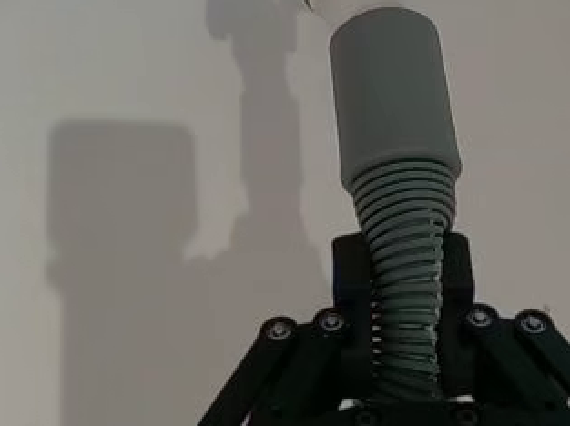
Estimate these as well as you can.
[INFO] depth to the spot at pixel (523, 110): 396mm
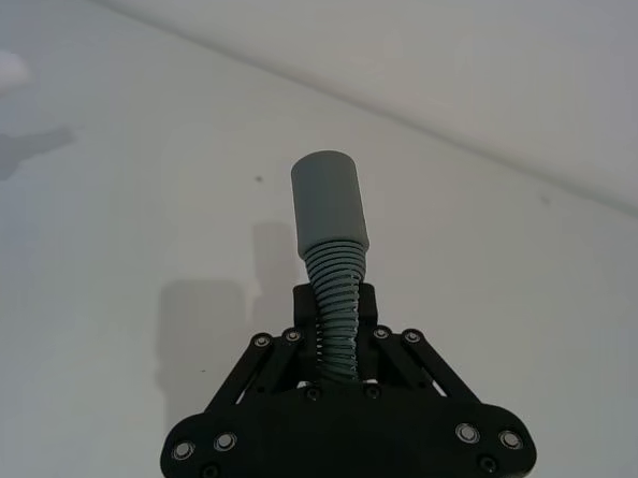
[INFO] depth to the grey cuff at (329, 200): 172mm
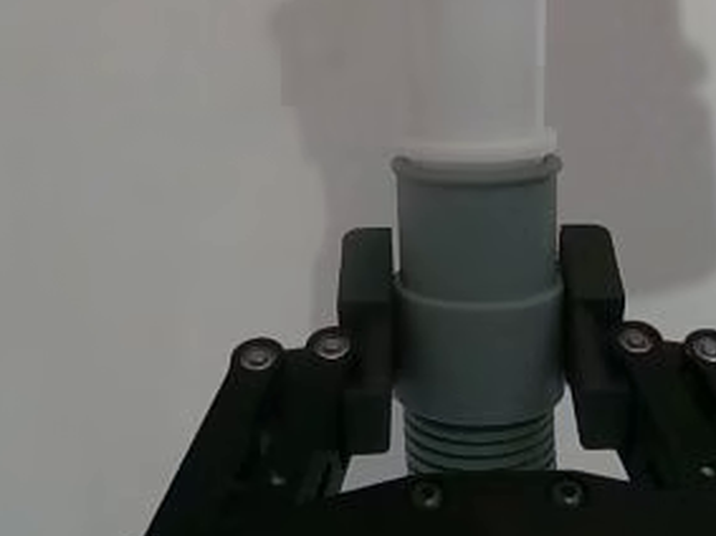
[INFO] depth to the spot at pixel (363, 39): 288mm
